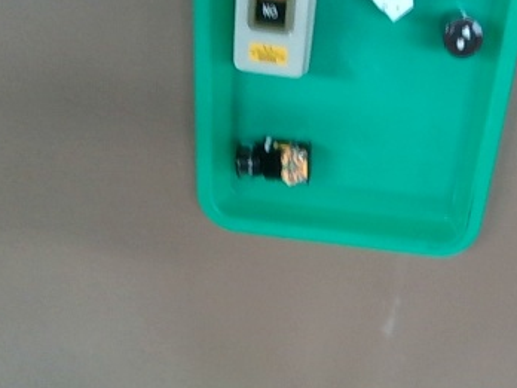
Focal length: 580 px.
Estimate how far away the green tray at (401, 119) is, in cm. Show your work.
Real span: about 26.0 cm
Edge pixels: (196, 22), (514, 61)
Span in pixels = sqrt((514 - 196)^2 + (61 - 22)^2) = 320 px
Distance = focal length * real span / span in pixels = 580 * 26.0 / 320 = 47.1 cm
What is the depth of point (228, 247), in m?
0.596
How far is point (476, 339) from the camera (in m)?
0.615
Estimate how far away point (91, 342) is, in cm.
67.0
